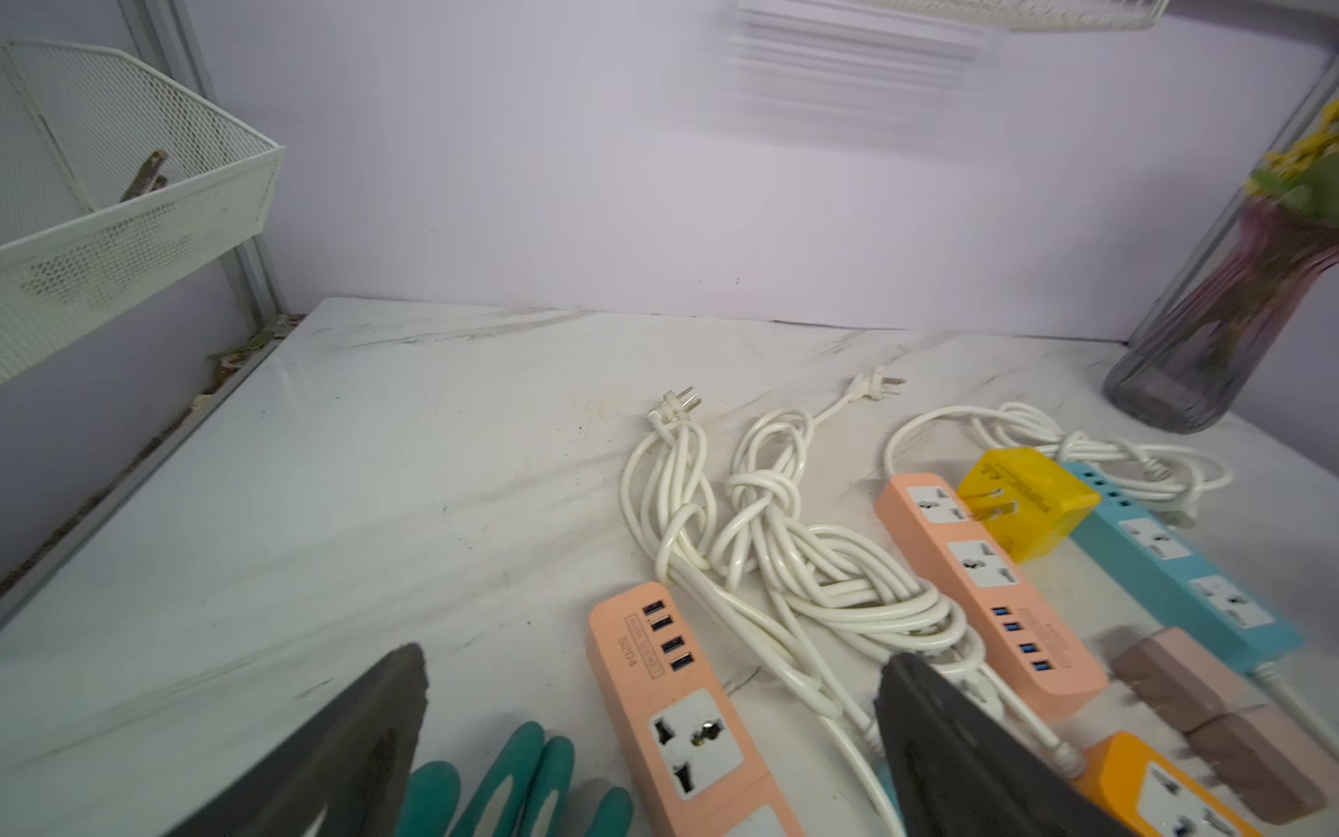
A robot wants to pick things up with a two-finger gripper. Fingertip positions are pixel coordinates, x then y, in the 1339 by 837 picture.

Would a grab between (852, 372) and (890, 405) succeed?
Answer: Yes

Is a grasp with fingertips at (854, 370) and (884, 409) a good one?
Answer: Yes

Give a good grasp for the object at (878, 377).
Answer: [[850, 375], [888, 404]]

